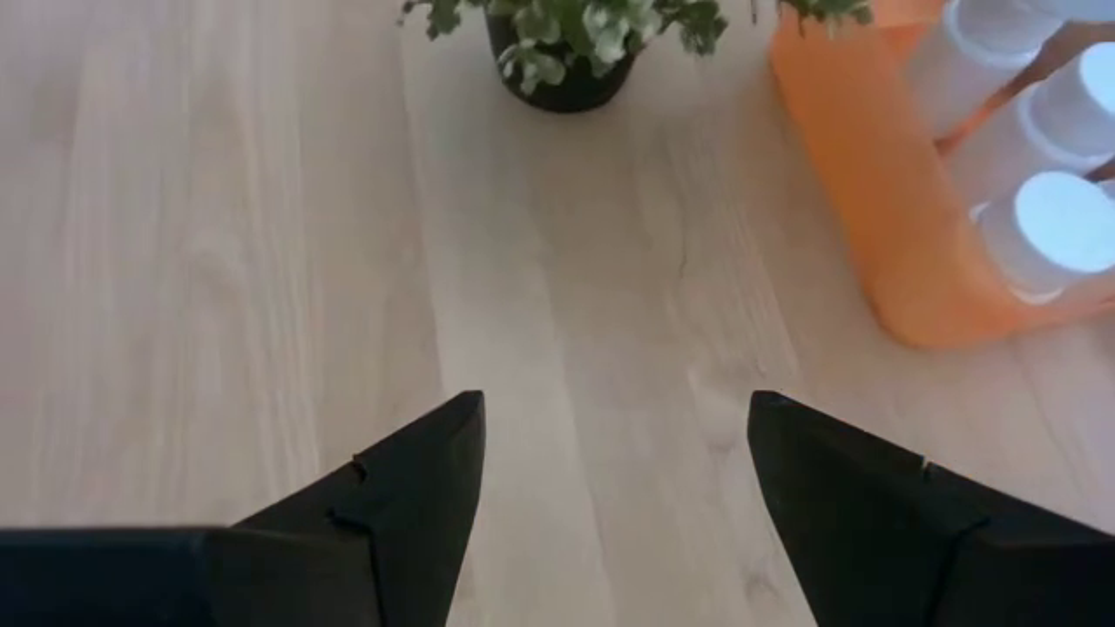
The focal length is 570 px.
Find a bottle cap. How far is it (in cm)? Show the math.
Position in the image: (1047, 227)
Edges: (1029, 180), (1077, 281)
Size in pixels = sqrt((1077 - 1029)^2 + (281 - 180)^2) = 112 px
Real size: about 3.5 cm
Distance from the camera = focal length * real size / size in pixels = 570 * 3.5 / 112 = 17.8 cm
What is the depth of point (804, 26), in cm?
25.2
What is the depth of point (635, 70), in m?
0.276
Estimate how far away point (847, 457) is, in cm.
7.6
